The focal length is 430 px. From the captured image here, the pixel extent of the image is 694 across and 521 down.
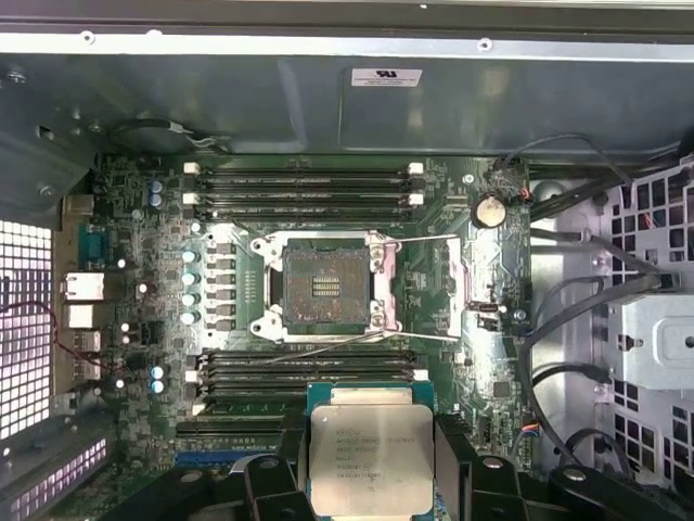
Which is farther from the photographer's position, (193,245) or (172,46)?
(193,245)

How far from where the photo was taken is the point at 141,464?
289mm

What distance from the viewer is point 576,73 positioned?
0.176 metres

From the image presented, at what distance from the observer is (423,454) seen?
0.144 metres

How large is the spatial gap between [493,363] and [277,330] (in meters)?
0.153

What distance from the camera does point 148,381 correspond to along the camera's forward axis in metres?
0.291

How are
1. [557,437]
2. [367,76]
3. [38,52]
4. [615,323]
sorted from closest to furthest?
[38,52], [367,76], [615,323], [557,437]

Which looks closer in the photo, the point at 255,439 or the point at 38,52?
the point at 38,52

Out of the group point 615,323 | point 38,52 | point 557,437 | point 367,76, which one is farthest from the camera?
point 557,437

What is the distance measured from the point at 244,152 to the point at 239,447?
0.668 feet

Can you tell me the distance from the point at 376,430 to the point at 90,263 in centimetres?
23.8

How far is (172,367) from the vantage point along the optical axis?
0.956ft

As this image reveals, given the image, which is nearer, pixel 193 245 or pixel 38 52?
pixel 38 52

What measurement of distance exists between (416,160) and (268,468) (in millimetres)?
243

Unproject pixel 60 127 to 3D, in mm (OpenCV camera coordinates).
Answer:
(-148, -71, 219)

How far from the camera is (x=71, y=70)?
0.166m

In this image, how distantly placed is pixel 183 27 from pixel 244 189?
0.493ft

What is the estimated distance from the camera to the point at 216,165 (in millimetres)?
295

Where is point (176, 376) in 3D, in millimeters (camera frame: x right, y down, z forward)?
(-117, 75, 292)

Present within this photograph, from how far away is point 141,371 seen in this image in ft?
0.953

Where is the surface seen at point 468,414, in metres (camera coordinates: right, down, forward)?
(0.085, 0.103, 0.298)

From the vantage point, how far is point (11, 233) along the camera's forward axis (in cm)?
22.4

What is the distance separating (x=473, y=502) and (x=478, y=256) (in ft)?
0.742
